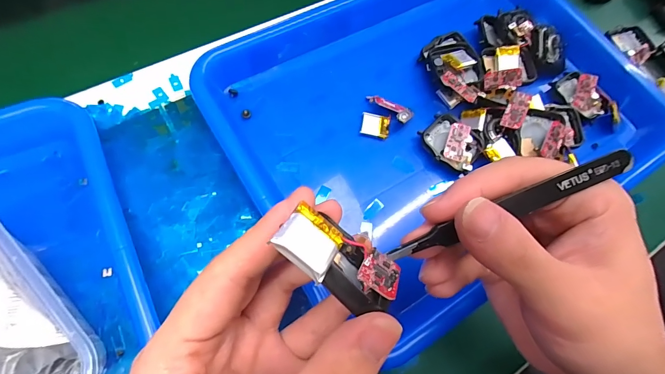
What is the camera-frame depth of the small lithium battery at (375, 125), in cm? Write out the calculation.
Edge pixels: (361, 123), (389, 128)
True span across the line of sight ≈ 2.2 cm
Span in the image = √((389 - 361)² + (128 - 123)²) = 28 px
Focal length ≈ 340 px
Depth = focal length · true span / span in the image = 340 · 2.2 / 28 = 26.7 cm
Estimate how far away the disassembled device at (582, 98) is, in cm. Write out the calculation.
Edge pixels: (578, 72), (614, 124)
True span across the line of sight ≈ 5.5 cm
Span in the image = √((614 - 578)² + (124 - 72)²) = 63 px
Depth = focal length · true span / span in the image = 340 · 5.5 / 63 = 29.7 cm
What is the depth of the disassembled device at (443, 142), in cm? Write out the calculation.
Edge pixels: (419, 132), (472, 166)
True span across the line of sight ≈ 4.9 cm
Span in the image = √((472 - 419)² + (166 - 132)²) = 63 px
Depth = focal length · true span / span in the image = 340 · 4.9 / 63 = 26.4 cm
